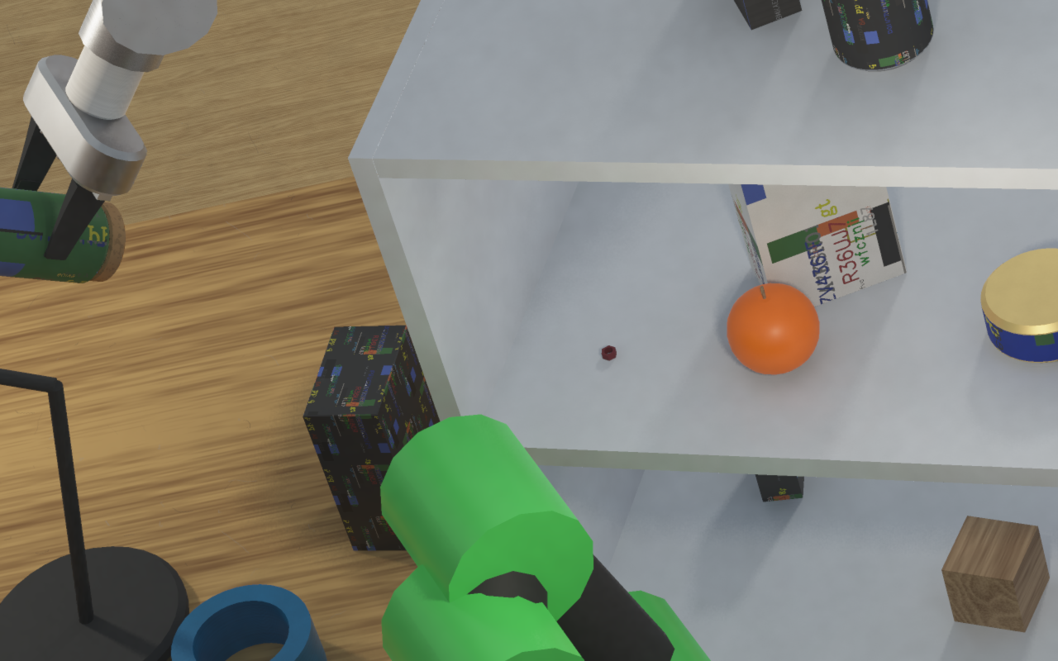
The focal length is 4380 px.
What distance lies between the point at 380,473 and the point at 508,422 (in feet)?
1.018

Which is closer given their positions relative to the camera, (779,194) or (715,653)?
(779,194)

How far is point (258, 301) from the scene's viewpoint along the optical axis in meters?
3.669

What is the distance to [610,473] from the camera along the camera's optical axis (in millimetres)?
3313

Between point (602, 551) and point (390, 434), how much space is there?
18.5 cm

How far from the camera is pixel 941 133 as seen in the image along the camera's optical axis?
275.8 centimetres

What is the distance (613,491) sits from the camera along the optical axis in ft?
10.896

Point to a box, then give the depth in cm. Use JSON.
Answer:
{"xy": [366, 422], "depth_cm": 331.2}

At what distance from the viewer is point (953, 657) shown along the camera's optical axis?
3165 mm

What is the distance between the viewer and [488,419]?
2.882m

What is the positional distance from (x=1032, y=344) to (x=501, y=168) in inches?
15.49

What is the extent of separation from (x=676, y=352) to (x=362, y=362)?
14.30 inches

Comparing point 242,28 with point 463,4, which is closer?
point 463,4

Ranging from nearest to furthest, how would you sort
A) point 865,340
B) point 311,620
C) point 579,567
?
point 579,567 < point 865,340 < point 311,620

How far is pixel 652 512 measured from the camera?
3348 mm

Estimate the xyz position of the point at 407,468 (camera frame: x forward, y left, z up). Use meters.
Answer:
(2.856, 0.080, -0.090)

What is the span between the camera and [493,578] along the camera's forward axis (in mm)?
2808

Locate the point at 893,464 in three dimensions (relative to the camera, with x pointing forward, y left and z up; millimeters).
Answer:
(2941, -245, -90)

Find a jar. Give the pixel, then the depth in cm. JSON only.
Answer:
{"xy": [35, 231], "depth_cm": 341.3}
